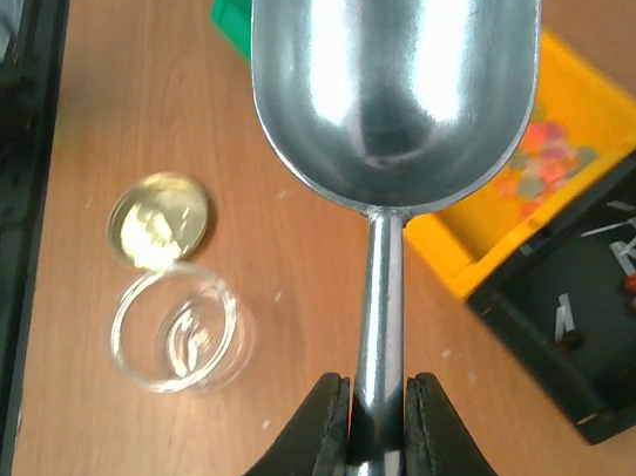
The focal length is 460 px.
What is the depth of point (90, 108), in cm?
45.1
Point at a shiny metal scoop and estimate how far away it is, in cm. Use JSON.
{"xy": [396, 62], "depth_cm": 12.1}
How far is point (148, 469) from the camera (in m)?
0.32
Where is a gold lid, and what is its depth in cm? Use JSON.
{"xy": [159, 219], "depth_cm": 39.6}
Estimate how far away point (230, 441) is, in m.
0.33
